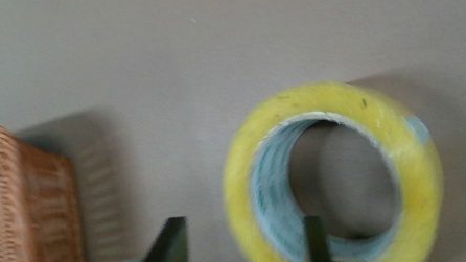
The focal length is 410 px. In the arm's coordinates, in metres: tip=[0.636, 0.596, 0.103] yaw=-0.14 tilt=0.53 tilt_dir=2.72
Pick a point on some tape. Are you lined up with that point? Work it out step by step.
Tape: at (264, 216)
Spot straight below the gripper: (318, 193)
Error right in the image ≈ -0.013 m
Error up in the image ≈ -0.005 m
Image right, in the arm's axes = (cos(yaw), sin(yaw)) = (cos(-0.14), sin(-0.14)) = (0.990, -0.140)
Image up, in the arm's axes = (-sin(yaw), cos(yaw)) = (0.140, 0.990)
Move = error right · image right + error up · image up = -0.013 · (0.990, -0.140) + (-0.005) · (0.140, 0.990) = (-0.014, -0.003) m
New position = tip + move = (0.636, 0.596) + (-0.014, -0.003) = (0.622, 0.593) m
Length of the move = √((-0.014)² + (-0.003)²) = 0.014 m
Lined up (within 0.02 m)? 0.014 < 0.02, so yes
